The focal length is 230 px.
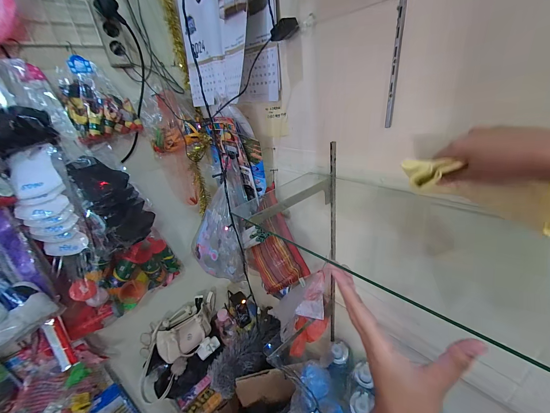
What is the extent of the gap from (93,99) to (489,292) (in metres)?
1.03

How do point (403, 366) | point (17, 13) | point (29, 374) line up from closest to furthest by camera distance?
point (403, 366) < point (17, 13) < point (29, 374)

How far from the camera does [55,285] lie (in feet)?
2.14

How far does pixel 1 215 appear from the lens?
55.2cm

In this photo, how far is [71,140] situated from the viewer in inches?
25.13

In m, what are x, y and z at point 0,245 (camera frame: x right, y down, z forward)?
(-0.678, 0.097, 0.574)

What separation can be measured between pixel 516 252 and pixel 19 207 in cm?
109.1

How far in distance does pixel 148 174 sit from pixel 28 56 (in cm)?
40.7

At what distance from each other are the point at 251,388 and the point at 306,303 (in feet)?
1.84

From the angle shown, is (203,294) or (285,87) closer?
(285,87)

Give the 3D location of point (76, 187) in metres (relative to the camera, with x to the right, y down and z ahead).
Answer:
(-0.521, -0.050, 0.612)

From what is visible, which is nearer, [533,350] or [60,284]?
[533,350]

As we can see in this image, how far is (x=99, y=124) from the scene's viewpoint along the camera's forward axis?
65.3 cm

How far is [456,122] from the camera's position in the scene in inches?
13.49

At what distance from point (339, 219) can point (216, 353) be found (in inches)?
32.20

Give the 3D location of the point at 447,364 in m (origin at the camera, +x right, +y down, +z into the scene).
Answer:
(0.149, 0.136, 0.200)

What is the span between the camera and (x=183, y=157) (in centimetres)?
85.1

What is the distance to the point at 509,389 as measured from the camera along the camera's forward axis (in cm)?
44.6

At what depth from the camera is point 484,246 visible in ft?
1.42

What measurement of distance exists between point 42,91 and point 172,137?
1.082 ft

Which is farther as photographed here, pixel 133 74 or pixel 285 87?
pixel 133 74

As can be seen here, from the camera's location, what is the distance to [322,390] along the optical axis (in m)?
0.68

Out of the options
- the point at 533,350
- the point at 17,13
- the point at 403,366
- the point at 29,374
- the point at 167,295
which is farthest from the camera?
the point at 167,295
